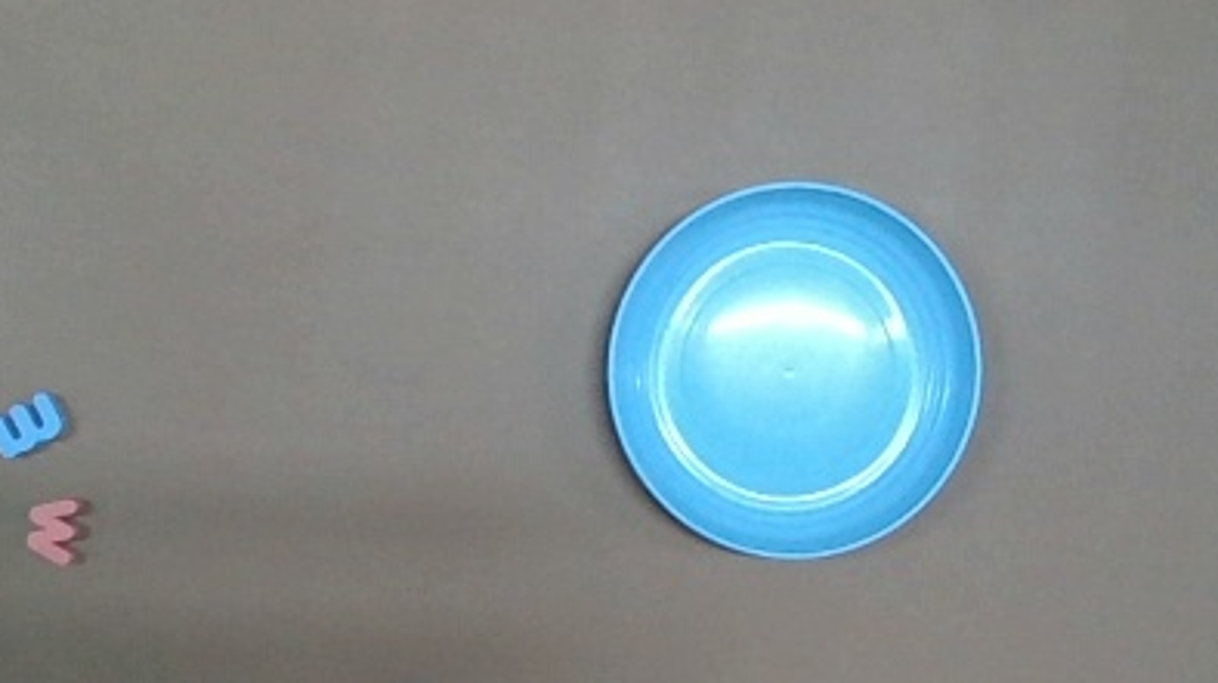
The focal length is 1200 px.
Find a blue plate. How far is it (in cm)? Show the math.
Pixel: (796, 363)
Opposite edges: (796, 183), (796, 557)
Size in the image = 557 - 183 = 374 px
Real size ≈ 19.6 cm
Distance from the camera = focal length · real size / size in the image = 1200 · 19.6 / 374 = 62.9 cm
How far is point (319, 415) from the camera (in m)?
0.640
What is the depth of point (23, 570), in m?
0.639
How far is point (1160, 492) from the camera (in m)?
0.663
